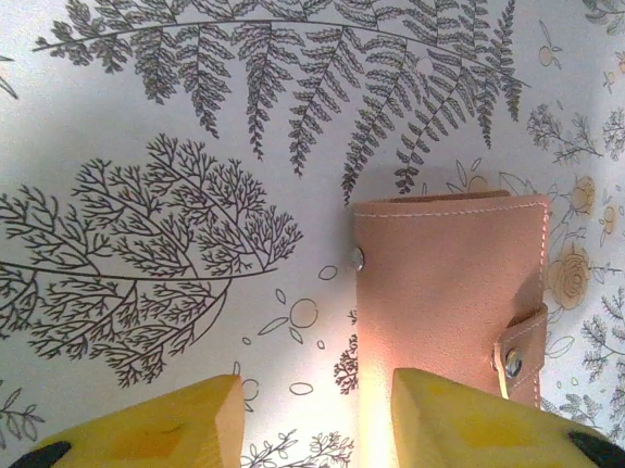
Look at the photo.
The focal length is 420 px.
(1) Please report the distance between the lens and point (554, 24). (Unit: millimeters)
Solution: 173 mm
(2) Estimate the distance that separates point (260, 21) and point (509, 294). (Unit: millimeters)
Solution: 109 mm
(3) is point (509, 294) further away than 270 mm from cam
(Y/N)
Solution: N
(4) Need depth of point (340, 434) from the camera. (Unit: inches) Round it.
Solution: 5 in
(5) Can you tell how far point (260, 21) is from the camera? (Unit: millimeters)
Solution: 110 mm
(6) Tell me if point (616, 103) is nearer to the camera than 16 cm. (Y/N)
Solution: N
